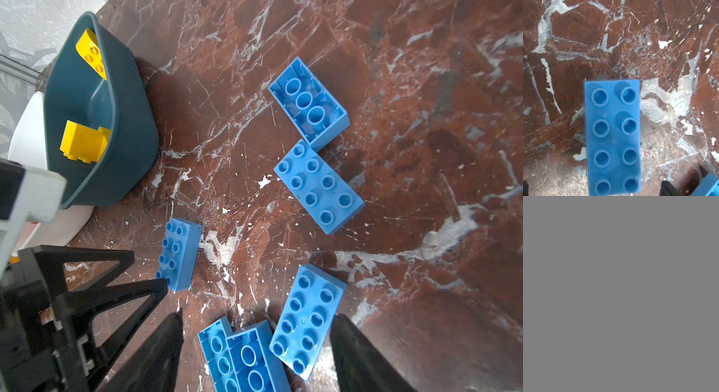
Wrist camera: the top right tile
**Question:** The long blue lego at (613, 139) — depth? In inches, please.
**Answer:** Roughly 4.2 in from the viewpoint.

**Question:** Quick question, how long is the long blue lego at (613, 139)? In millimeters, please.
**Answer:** Looks like 62 mm.

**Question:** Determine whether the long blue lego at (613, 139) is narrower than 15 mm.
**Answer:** no

